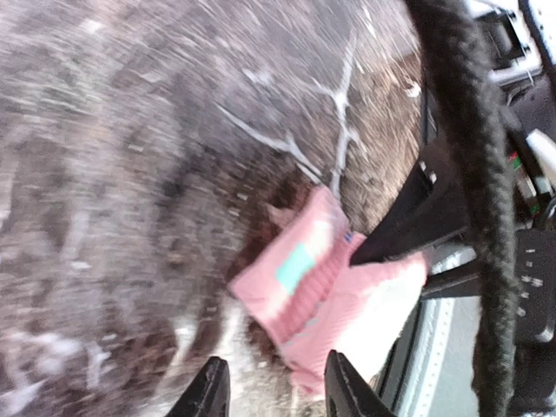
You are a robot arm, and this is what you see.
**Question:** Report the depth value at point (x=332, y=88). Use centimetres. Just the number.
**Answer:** 19.7

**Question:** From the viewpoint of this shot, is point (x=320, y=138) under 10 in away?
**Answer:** Yes.

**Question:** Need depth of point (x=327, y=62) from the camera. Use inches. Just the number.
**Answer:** 7.9

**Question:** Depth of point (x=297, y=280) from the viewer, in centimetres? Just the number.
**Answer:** 13.5

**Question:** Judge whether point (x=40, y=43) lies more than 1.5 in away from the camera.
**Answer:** Yes.

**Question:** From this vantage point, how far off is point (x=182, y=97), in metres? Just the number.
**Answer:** 0.127

